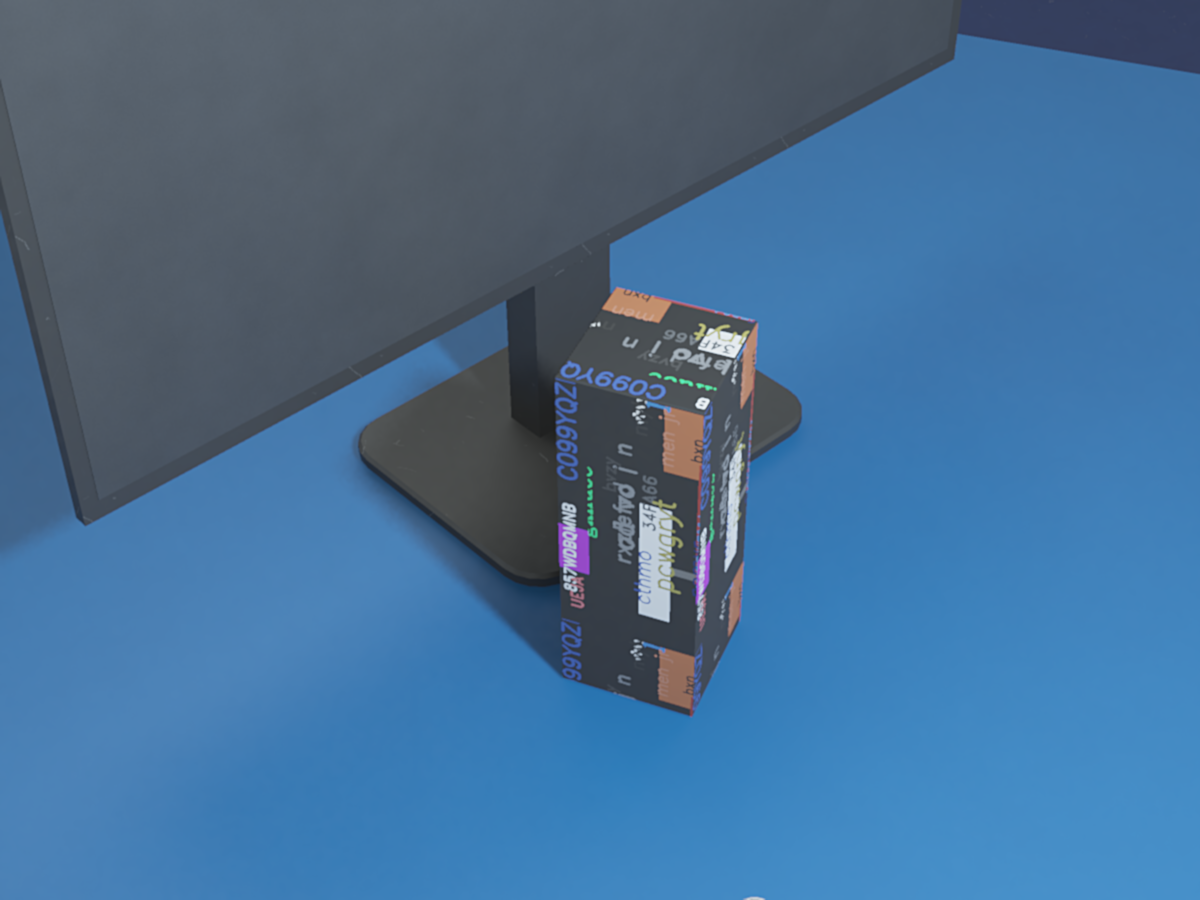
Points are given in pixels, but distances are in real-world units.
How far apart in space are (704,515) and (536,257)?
20.1cm

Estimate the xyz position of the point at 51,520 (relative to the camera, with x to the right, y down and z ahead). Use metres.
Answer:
(-0.303, 0.039, 1.084)

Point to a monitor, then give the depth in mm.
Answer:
[383, 212], 928 mm

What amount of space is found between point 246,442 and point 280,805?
27.0cm

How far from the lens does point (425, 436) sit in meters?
1.121

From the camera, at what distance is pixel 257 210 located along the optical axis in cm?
87.2

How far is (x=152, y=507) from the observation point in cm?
109.2

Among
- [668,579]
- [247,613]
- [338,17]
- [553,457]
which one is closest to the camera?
[338,17]

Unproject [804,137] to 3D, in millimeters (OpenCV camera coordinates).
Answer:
(119, -181, 1138)

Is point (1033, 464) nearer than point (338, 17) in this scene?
No

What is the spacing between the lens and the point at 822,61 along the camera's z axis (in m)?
1.113

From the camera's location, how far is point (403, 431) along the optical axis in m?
1.124

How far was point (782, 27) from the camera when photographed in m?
1.071

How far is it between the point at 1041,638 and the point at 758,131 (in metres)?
0.322

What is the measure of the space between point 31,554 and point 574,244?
0.339 m

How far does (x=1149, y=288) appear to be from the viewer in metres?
1.241

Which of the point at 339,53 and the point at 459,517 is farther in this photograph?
the point at 459,517

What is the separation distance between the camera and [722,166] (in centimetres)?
109.6
